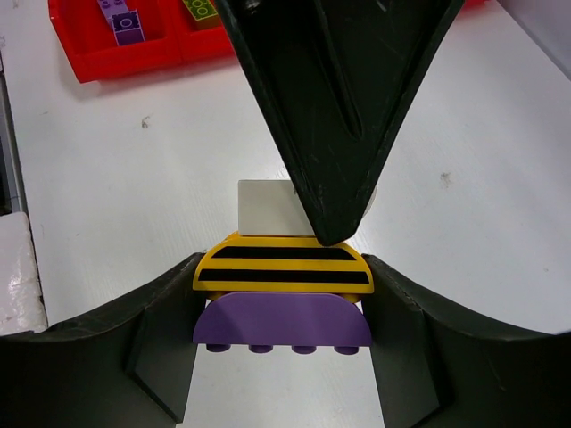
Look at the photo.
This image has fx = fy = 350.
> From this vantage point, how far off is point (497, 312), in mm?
Maybe 346 millimetres.
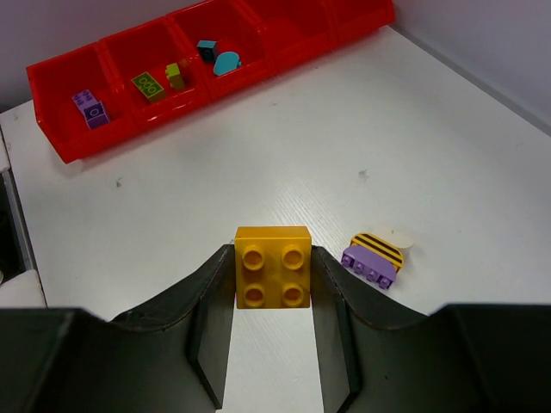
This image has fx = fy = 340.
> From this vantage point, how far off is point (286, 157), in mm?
Maybe 496 millimetres.
